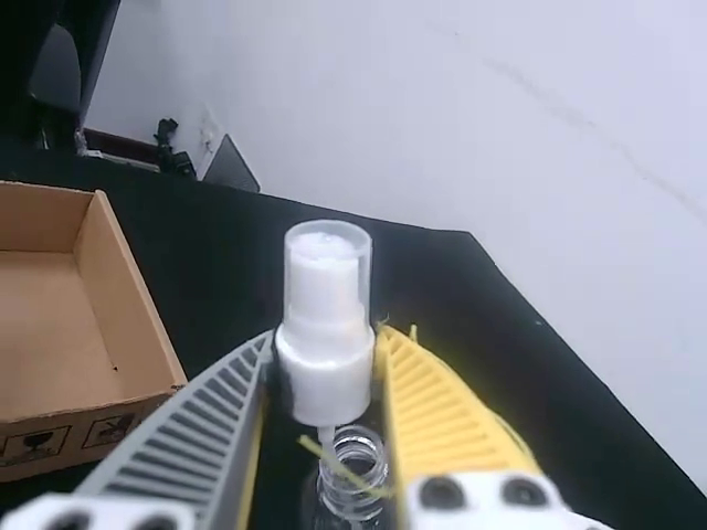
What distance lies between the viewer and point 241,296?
0.403 m

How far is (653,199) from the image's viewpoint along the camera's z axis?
626 millimetres

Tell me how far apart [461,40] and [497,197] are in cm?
26.9

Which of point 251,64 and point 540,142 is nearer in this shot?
point 540,142

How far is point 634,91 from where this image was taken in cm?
64.1

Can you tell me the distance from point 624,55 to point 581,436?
18.89 inches

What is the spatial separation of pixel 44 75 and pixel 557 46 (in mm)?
652

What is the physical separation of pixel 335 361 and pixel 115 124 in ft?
5.478

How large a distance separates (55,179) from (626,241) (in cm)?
64.2

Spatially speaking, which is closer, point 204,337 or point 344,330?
point 344,330

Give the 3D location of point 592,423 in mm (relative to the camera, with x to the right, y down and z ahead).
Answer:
(262, 172, 528)

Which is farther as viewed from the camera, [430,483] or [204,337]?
[204,337]

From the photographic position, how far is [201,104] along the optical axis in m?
1.487

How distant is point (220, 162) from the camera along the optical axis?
1.411 meters

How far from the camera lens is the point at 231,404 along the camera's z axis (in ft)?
0.338

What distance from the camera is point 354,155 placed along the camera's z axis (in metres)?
1.008

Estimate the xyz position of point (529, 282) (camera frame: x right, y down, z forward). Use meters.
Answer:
(0.274, 0.034, 0.734)

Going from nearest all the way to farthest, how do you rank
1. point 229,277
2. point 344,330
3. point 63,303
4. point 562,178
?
point 344,330 < point 63,303 < point 229,277 < point 562,178

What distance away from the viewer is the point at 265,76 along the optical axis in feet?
4.078

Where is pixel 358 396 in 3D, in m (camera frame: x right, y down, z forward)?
(0.004, 0.035, 0.127)

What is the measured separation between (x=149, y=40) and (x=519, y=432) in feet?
4.827

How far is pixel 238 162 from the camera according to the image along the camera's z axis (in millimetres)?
1340

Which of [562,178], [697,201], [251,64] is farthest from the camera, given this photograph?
[251,64]
